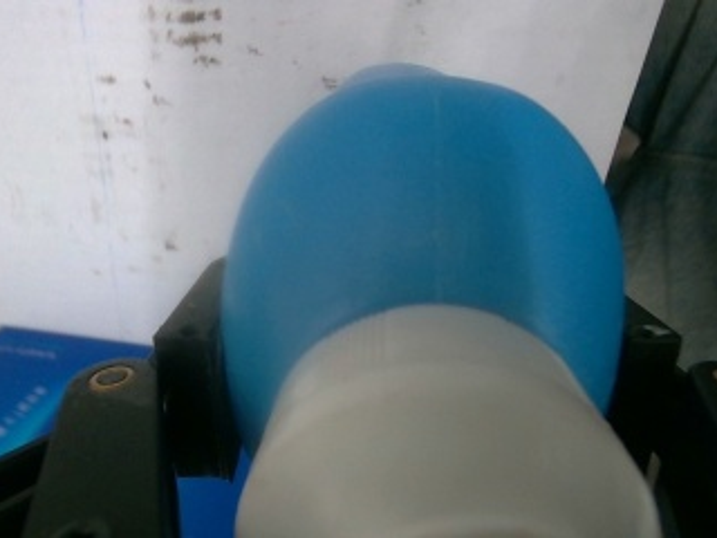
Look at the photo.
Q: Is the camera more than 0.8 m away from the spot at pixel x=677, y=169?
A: nope
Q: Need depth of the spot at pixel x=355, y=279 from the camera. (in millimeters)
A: 81 mm
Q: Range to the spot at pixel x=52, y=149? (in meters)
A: 0.288 m
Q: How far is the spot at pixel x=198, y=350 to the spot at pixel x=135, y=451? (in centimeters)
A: 2.4 cm
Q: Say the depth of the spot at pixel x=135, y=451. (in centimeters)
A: 6.7 cm
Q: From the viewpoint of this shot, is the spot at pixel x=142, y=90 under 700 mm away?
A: yep
